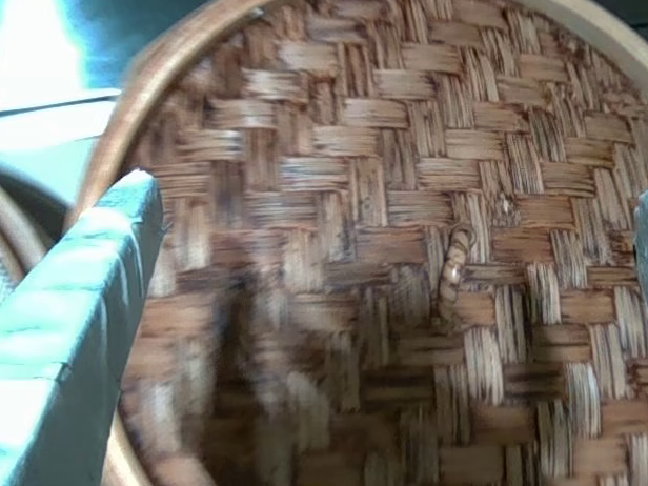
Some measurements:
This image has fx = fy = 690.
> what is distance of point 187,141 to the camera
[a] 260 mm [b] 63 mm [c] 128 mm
[a] 260 mm
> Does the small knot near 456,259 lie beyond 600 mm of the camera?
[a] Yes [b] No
[b] No
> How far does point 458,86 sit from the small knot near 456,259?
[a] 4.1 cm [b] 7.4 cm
[b] 7.4 cm
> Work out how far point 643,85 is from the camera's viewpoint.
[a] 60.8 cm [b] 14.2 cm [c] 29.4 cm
[c] 29.4 cm
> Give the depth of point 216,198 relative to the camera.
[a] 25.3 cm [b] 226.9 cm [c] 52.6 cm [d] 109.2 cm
[a] 25.3 cm
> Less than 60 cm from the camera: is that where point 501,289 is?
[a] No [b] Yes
[b] Yes
